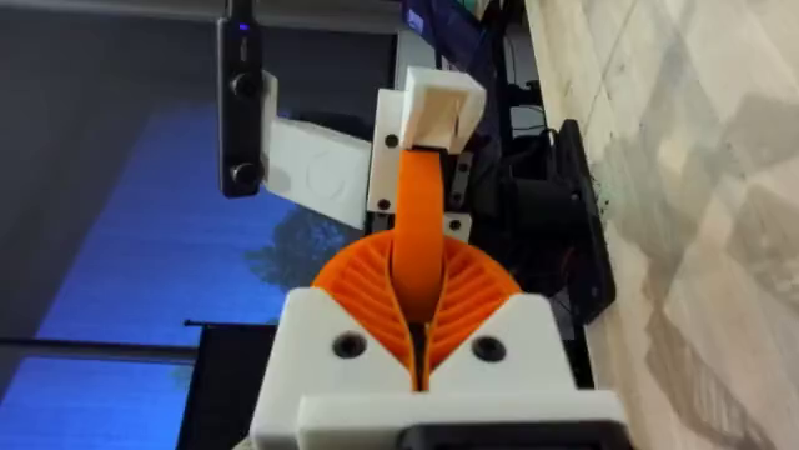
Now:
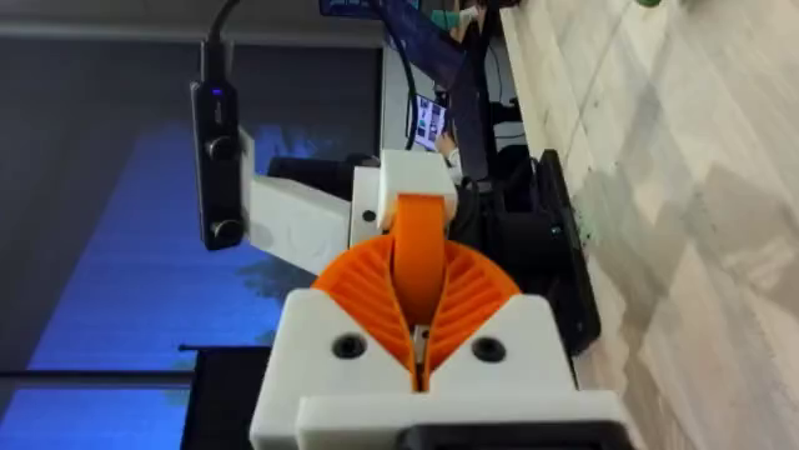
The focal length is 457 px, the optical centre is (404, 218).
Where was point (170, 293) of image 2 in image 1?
[177, 270]
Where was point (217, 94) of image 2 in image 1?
[244, 30]
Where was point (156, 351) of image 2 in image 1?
[161, 327]
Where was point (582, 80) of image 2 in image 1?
[607, 46]
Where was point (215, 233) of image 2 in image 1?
[233, 176]
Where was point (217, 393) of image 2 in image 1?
[220, 370]
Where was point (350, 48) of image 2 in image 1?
[365, 34]
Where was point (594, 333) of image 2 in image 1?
[609, 299]
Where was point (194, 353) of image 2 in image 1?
[199, 328]
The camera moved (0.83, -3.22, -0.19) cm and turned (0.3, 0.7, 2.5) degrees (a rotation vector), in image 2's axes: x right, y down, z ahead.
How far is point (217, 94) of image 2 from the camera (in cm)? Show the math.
Match in image 1: (244, 30)
Lens distortion: small
Corrected for the turn = (244, 30) rotated by (-0.3, -0.7, -2.5) degrees = (230, 39)
Parallax in y = 39 - 94 = -55 px
Pixels from centre = 39 - 218 = -179 px
Depth = (focal length × move down - pixels from centre × move ahead) / parallax = (457 × (-3.22) - (-179) × (-0.19)) / (-55) = (-1471.54 - 34.01) / (-55) = -1505.55 / (-55) = 27.4 cm
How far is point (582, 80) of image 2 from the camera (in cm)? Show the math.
Match in image 1: (607, 46)
Lens distortion: small
Corrected for the turn = (607, 46) rotated by (-0.3, -0.7, -2.5) degrees = (592, 41)
Parallax in y = 41 - 80 = -39 px
Pixels from centre = 41 - 218 = -177 px
Depth = (focal length × move down - pixels from centre × move ahead) / parallax = (457 × (-3.22) - (-177) × (-0.19)) / (-39) = (-1471.54 - 33.63) / (-39) = -1505.17 / (-39) = 38.6 cm
